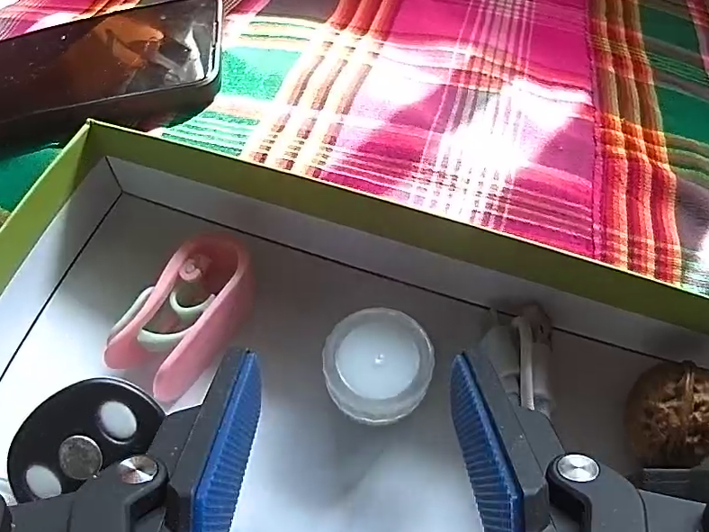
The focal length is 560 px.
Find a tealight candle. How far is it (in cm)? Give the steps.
Pixel: (378, 364)
Endpoints: (378, 307), (378, 425)
Size in pixels = 425 - 307 = 118 px
Actual size ≈ 2.9 cm
Depth = focal length × actual size / size in pixels = 560 × 2.9 / 118 = 13.8 cm
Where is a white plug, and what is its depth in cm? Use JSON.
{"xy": [522, 350], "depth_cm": 13.5}
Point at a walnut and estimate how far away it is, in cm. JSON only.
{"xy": [677, 413], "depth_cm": 11.4}
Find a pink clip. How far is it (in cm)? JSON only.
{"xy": [184, 314], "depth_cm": 14.2}
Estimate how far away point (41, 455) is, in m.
0.109
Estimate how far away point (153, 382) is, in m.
0.140
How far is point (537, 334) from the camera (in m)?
0.138
